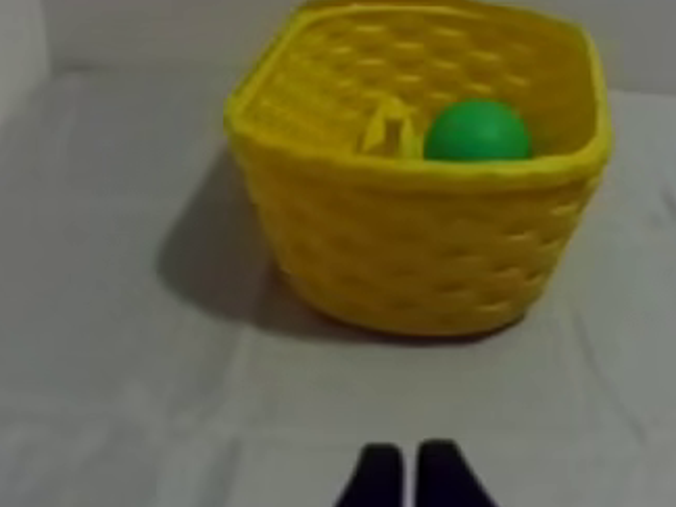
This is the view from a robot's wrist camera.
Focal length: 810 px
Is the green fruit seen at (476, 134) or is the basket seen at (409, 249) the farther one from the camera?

the green fruit

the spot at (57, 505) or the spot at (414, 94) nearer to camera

the spot at (57, 505)

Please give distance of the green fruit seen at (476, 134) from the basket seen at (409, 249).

about 133 mm

